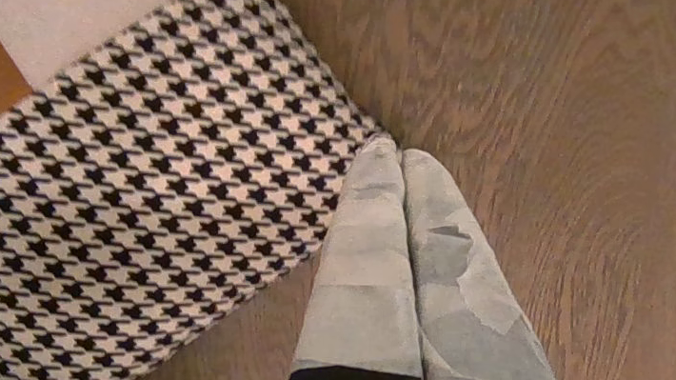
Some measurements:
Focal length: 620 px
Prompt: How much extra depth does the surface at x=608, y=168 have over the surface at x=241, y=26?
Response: Subtracting the depth of the surface at x=241, y=26 from that of the surface at x=608, y=168 gives 119 mm.

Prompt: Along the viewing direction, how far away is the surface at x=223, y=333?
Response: In camera coordinates, the surface at x=223, y=333 has a depth of 598 mm.

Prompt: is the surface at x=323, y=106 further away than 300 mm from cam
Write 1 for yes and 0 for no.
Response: 1

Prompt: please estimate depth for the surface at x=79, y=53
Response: In this image, the depth of the surface at x=79, y=53 is roughly 468 mm.

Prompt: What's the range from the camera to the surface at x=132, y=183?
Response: In this image, the depth of the surface at x=132, y=183 is roughly 473 mm.

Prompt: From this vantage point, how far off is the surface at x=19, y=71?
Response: The range from the camera to the surface at x=19, y=71 is 465 mm.

